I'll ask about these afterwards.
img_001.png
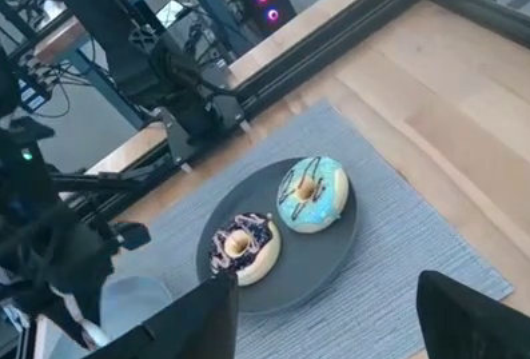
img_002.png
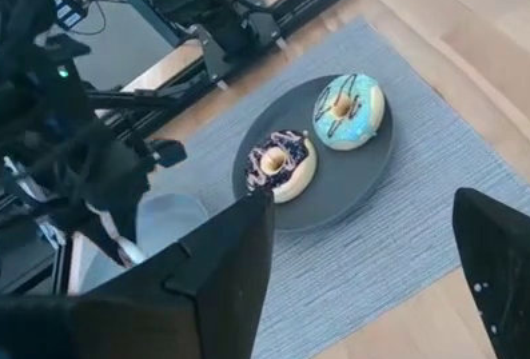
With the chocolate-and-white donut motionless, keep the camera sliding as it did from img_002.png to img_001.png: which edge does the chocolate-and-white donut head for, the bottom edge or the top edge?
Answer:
The bottom edge.
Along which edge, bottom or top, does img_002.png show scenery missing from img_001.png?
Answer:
Bottom.
